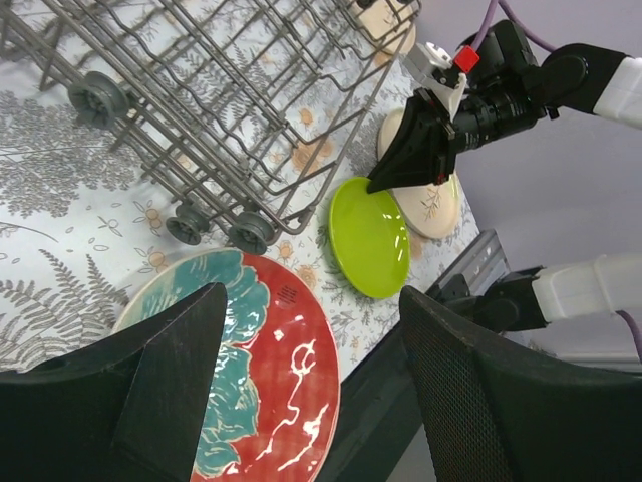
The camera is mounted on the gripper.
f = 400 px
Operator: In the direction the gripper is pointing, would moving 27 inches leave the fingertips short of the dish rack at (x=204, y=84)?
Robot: nope
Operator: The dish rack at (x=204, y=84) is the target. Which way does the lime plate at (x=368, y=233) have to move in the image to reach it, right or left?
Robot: left
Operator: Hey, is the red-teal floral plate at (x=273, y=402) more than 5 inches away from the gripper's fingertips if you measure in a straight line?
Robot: yep
